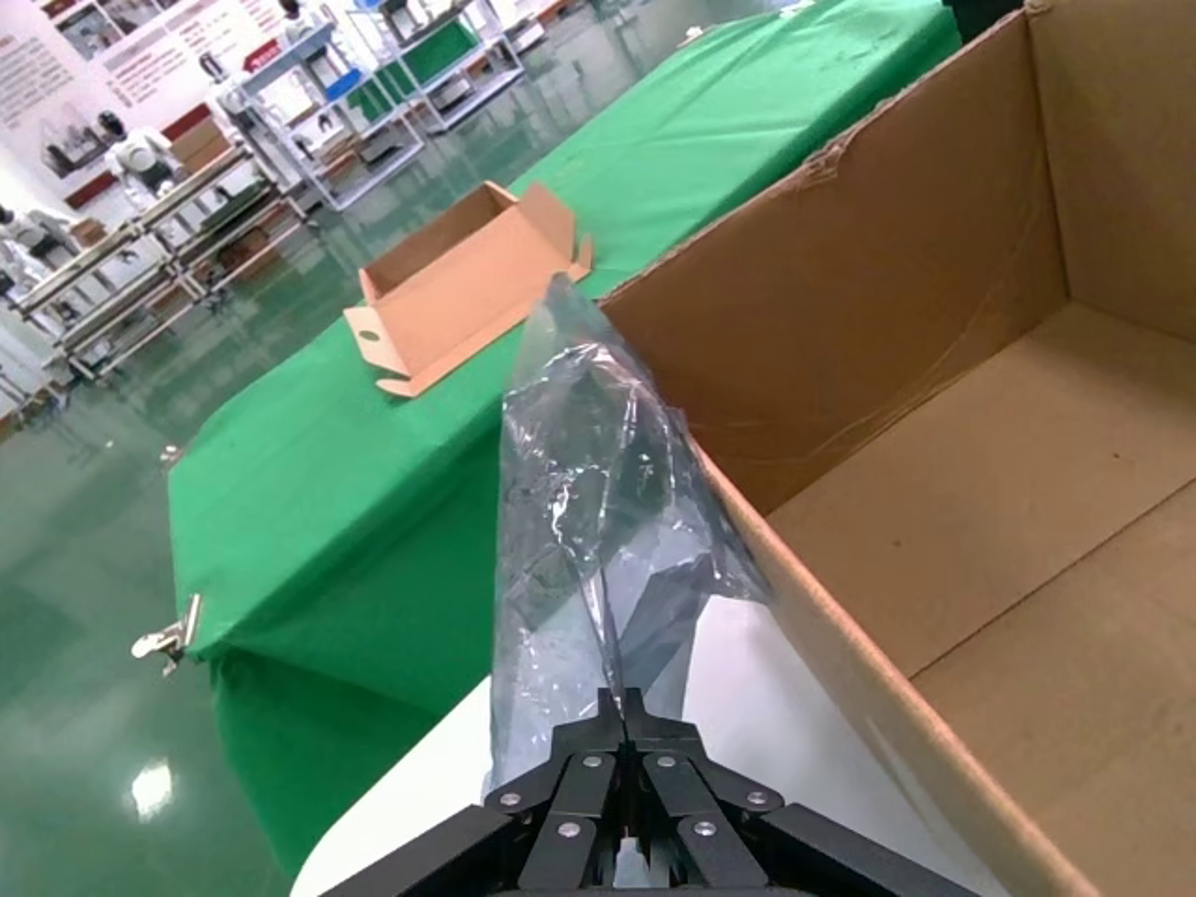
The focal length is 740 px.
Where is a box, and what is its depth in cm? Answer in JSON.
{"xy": [468, 275], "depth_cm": 92.5}
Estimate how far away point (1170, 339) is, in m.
0.342
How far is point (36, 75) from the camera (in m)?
6.434
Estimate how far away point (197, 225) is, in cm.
613.7
